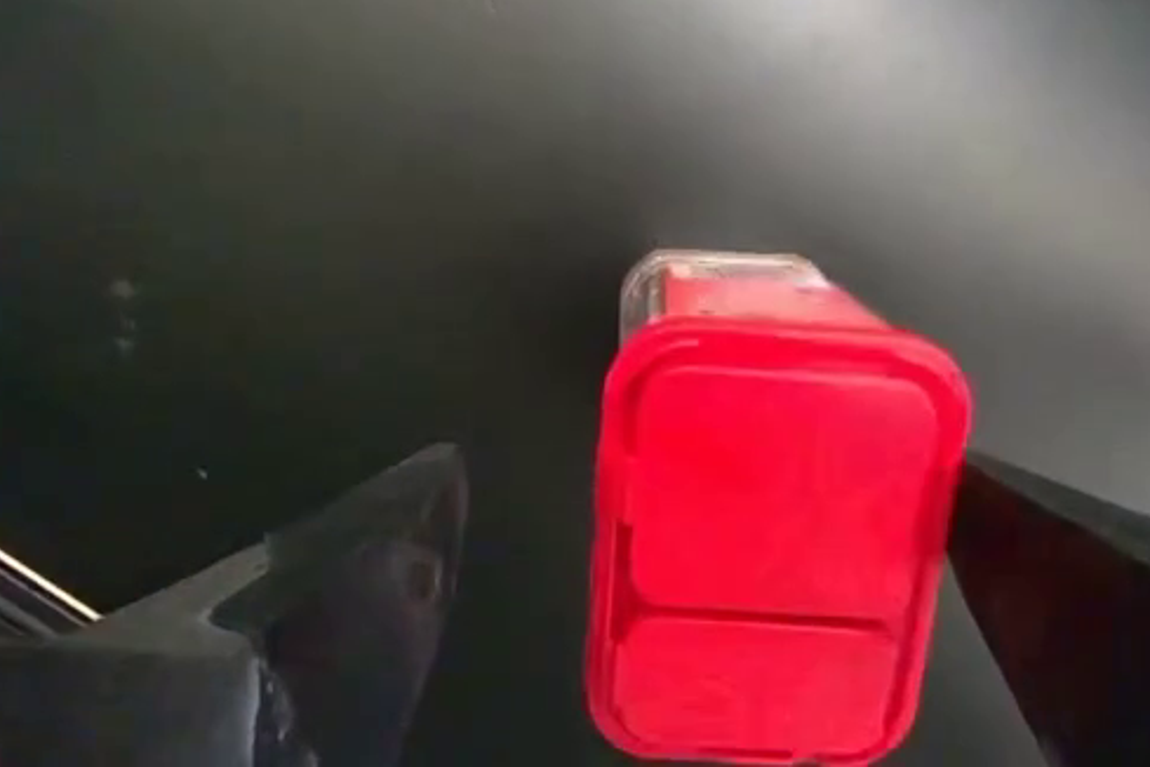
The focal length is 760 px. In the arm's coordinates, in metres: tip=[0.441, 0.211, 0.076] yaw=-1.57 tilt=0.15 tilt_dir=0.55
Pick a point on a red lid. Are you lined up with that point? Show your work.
Red lid: pixel (777, 544)
Going straight down, the gripper lands at: (708, 482)
Error right in the picture ≈ 0.008 m
Error up in the picture ≈ -0.002 m
Picture right, in the arm's axes = (cos(yaw), sin(yaw)) = (cos(-1.57), sin(-1.57)) = (0.001, -1.000)
Picture up, in the arm's axes = (-sin(yaw), cos(yaw)) = (1.000, 0.001)
Move = error right * picture right + error up * picture up = 0.008 * (0.001, -1.000) + (-0.002) * (1.000, 0.001) = (-0.002, -0.008) m
Target = tip + move = (0.441, 0.211) + (-0.002, -0.008) = (0.439, 0.203) m
Distance to move = sqrt((-0.002)^2 + (-0.008)^2) = 0.008 m
Lined up (within 0.02 m)? 0.008 < 0.02, so yes
